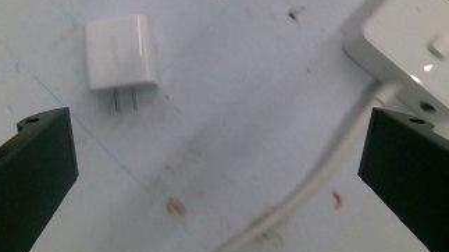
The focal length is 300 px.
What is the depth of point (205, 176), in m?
0.21
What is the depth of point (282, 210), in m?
0.20
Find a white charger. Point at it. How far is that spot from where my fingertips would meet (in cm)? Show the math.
Where the fingertips would meet: at (217, 132), depth ≈ 11.2 cm
White charger: at (120, 49), depth ≈ 20.2 cm
Forward = object depth - fingertip depth = 20.2 - 11.2 = 9.0 cm
Right of the fingertips ≈ -5.7 cm
Down from the fingertips ≈ -5.0 cm
Distance = √(forward² + right² + down²) = √(9.0² + (-5.7)² + (-5.0)²) = 11.8 cm
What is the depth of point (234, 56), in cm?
22.3
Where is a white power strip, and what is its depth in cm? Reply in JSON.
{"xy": [414, 31], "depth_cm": 18.6}
